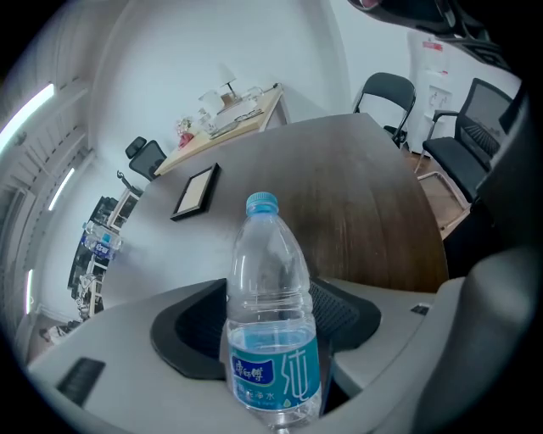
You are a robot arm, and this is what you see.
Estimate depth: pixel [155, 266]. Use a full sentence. From the lens, pixel [155, 266] is about 224 mm away.
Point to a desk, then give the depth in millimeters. [373, 194], 140 mm
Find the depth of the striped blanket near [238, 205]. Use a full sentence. I don't see the striped blanket anywhere in the frame.
